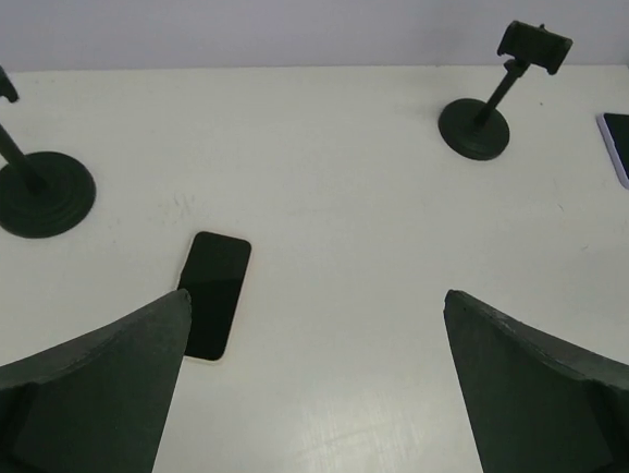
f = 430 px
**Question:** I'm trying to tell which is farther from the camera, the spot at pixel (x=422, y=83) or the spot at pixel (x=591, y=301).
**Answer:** The spot at pixel (x=422, y=83).

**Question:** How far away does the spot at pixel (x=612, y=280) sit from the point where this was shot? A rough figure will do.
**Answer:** 579 mm.

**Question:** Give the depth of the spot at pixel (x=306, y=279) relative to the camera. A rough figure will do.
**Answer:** 514 mm.

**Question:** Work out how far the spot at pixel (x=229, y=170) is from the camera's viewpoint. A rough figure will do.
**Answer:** 566 mm.

